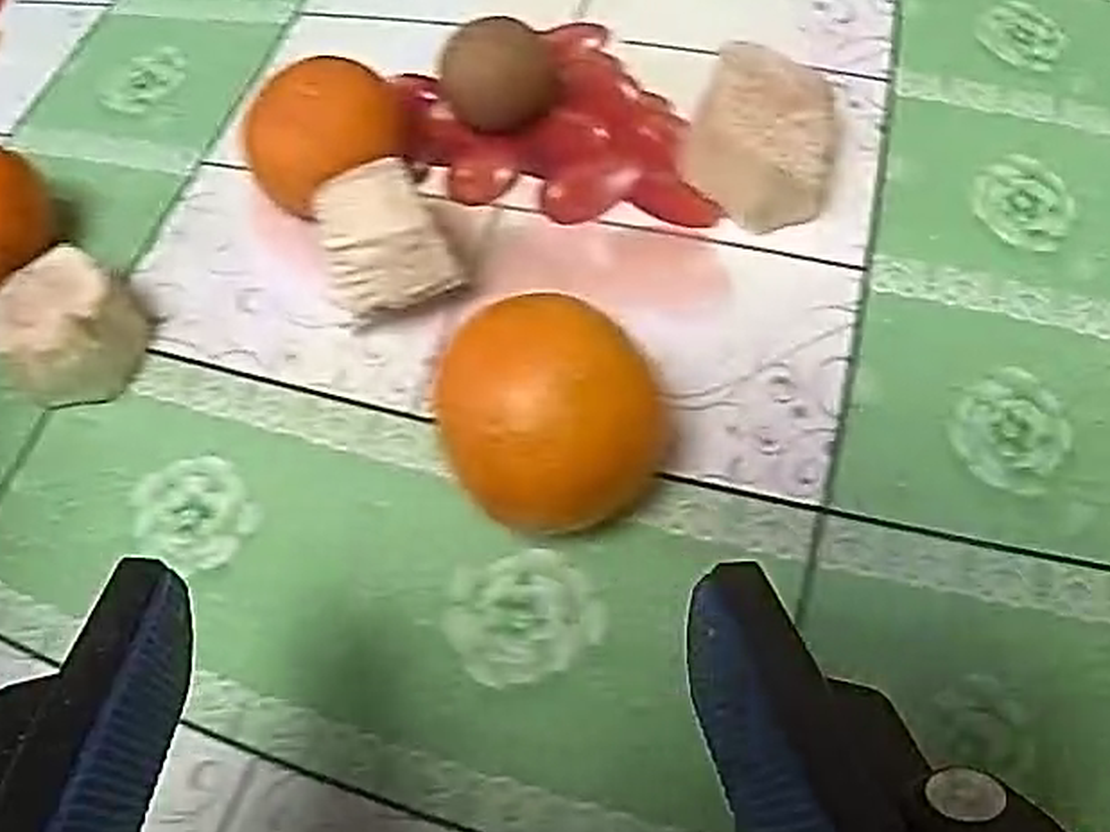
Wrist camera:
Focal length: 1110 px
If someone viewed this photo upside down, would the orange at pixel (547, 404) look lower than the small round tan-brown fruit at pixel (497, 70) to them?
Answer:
no
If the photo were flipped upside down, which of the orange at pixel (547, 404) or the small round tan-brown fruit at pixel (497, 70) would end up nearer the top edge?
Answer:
the orange
